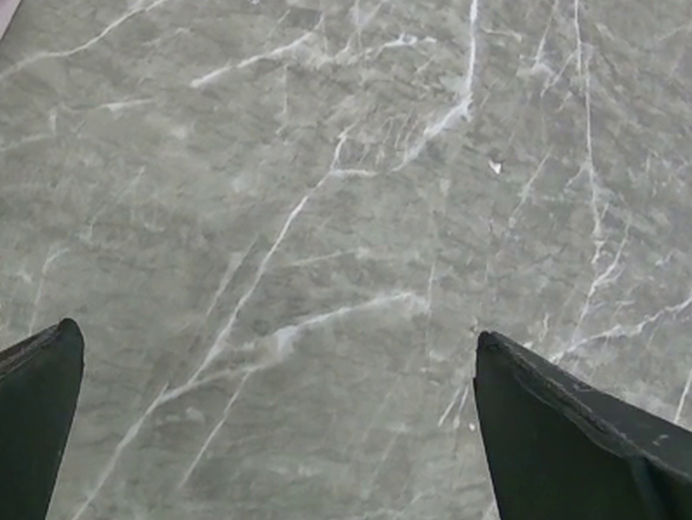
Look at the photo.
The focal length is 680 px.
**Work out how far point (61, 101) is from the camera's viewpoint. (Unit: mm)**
289 mm

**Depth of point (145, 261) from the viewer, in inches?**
12 in

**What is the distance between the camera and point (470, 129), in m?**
0.42 m

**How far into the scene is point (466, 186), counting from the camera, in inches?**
16 in

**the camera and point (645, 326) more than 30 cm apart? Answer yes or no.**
yes

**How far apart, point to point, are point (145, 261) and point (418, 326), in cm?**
15 cm

